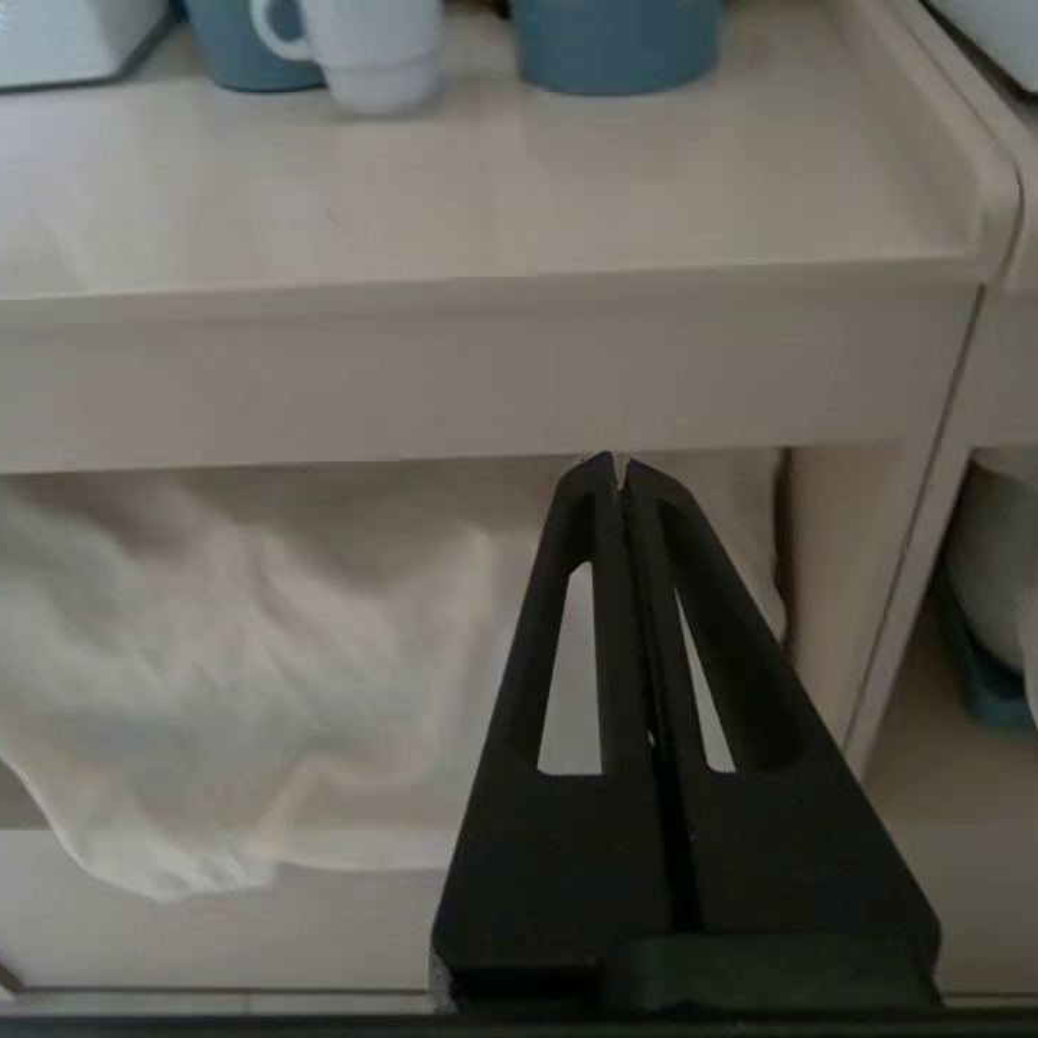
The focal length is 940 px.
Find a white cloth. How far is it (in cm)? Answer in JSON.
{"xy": [214, 632], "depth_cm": 70.6}
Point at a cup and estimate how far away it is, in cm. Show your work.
Pixel: (400, 74)
Edges: (284, 58), (438, 58)
Size in pixels = 438 − 284 = 154 px
Real size ≈ 8.1 cm
Depth = focal length × real size / size in pixels = 940 × 8.1 / 154 = 49.4 cm
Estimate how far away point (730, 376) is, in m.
0.41
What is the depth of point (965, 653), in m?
0.79
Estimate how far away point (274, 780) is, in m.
0.76
